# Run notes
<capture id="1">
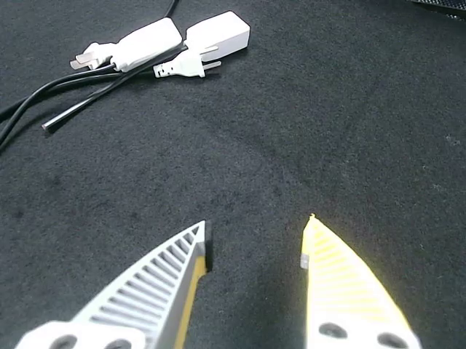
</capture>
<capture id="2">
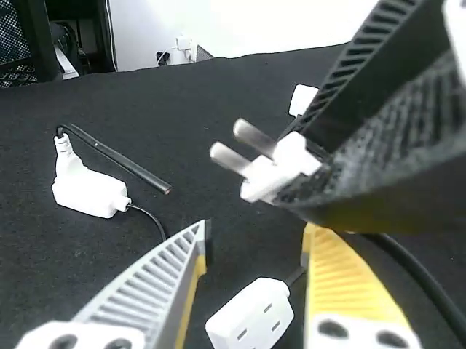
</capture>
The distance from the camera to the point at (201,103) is 395 mm.
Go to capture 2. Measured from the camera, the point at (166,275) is 97 mm away.
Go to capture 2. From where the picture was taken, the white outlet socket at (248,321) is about 179 mm away.
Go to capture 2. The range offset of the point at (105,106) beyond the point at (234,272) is 142 mm.
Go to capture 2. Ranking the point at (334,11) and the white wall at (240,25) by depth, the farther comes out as the white wall at (240,25).
